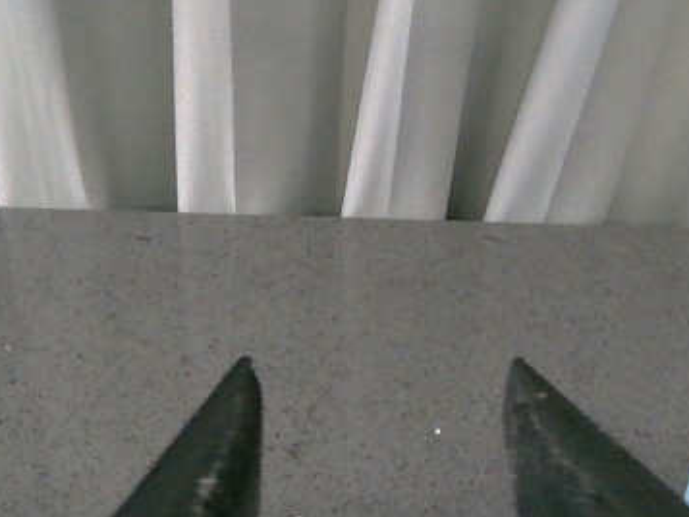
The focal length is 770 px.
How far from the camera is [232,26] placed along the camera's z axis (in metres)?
0.526

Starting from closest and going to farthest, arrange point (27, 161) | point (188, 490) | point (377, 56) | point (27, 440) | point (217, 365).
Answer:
1. point (188, 490)
2. point (27, 440)
3. point (217, 365)
4. point (377, 56)
5. point (27, 161)

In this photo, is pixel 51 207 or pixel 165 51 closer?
pixel 165 51

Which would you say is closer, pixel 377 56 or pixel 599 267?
pixel 377 56

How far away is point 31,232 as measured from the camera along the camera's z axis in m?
0.592

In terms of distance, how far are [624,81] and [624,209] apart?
0.133 m

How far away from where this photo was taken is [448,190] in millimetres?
659

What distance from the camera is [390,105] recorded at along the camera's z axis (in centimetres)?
56.2

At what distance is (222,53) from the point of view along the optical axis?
0.537 meters

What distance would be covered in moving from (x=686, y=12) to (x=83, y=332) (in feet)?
1.576

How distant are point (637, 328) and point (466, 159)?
190 millimetres

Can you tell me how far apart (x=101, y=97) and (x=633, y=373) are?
0.430 m

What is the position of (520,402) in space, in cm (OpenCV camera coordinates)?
(2.1, 1.7, 9.4)

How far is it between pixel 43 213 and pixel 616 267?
1.496 feet

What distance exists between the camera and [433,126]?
1.921ft

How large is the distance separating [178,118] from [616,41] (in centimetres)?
32.6

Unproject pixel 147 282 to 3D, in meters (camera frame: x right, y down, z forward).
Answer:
(-0.142, 0.017, 0.548)

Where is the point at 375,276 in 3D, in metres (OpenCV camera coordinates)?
(0.022, 0.013, 0.573)

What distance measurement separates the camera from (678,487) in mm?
431

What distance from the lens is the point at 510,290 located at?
57.0 cm

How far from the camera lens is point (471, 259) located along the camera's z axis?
60.0 cm

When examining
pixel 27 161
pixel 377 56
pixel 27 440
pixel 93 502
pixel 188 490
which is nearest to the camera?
pixel 188 490

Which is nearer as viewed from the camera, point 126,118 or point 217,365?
point 217,365
